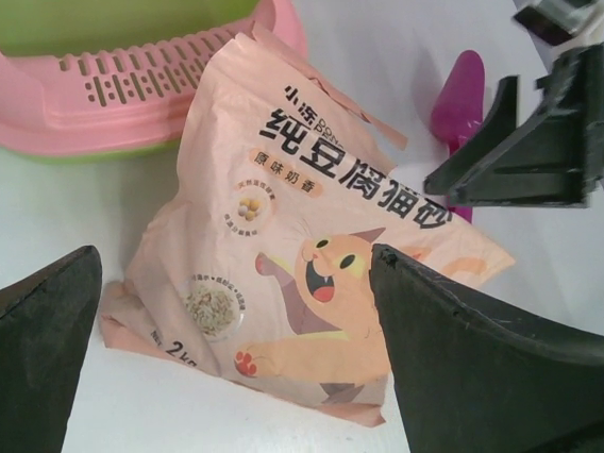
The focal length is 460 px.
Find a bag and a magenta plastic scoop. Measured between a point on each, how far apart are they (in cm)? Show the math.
Bag: at (241, 301), depth: about 30.8 cm
Magenta plastic scoop: at (457, 117), depth: about 50.9 cm
Offset in the image plane: about 29.1 cm
Depth offset = 50.9 - 30.8 = 20.1 cm
Straight-line distance = sqrt(offset in the image plane^2 + depth offset^2) = sqrt(29.1^2 + 20.1^2) = 35.4 cm
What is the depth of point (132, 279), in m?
0.35
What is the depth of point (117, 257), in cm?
36.6
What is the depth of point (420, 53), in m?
0.59
